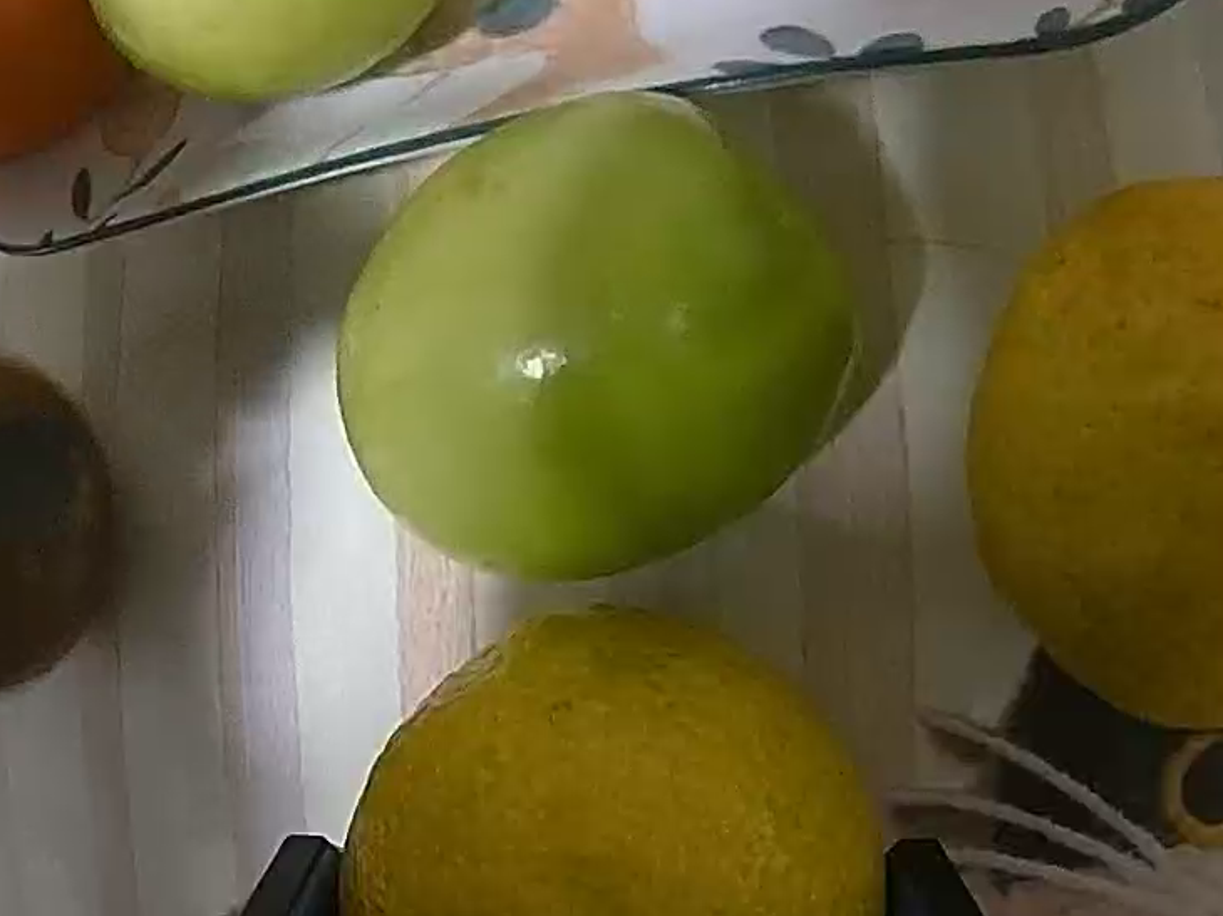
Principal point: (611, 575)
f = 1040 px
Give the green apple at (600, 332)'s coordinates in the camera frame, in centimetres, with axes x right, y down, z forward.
(-0.1, -2.5, 9.7)
